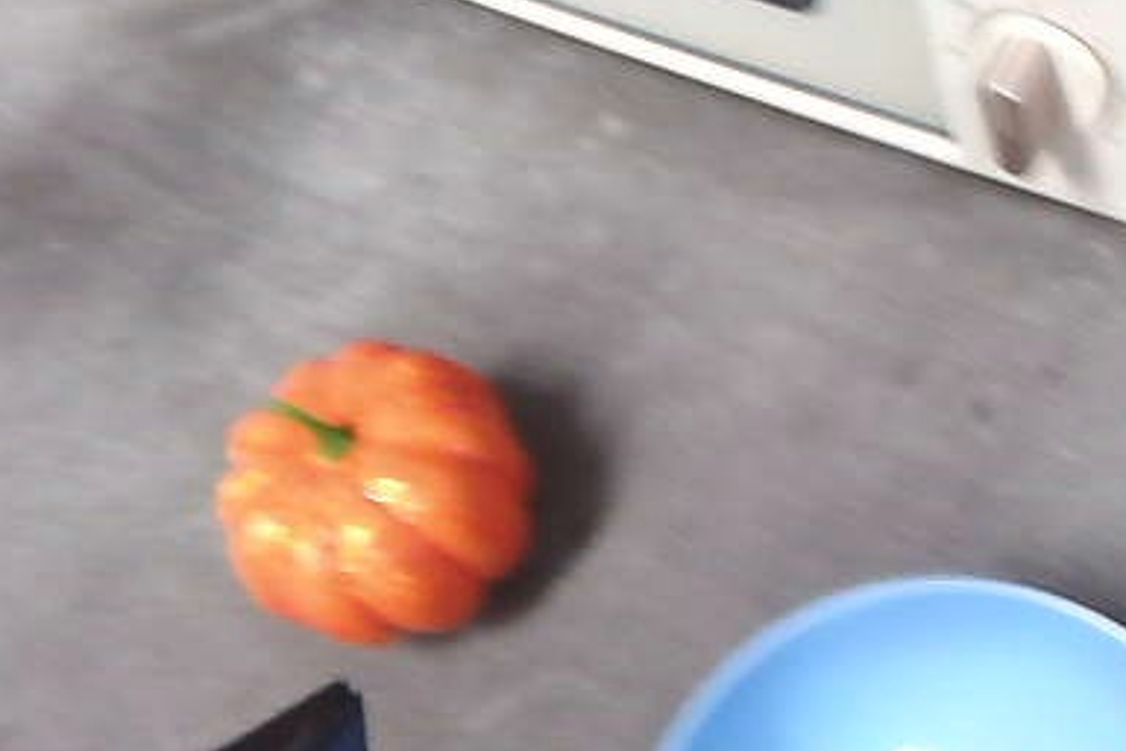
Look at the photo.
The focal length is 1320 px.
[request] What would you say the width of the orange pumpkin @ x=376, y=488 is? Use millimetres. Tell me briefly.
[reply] The real-world width of the orange pumpkin @ x=376, y=488 is close to 83 mm.
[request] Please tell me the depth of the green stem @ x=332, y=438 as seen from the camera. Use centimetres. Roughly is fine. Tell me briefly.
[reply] The depth of the green stem @ x=332, y=438 is 35 cm.
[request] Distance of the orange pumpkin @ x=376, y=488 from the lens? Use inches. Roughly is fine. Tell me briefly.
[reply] Looking through the camera, the orange pumpkin @ x=376, y=488 is about 14 in away.
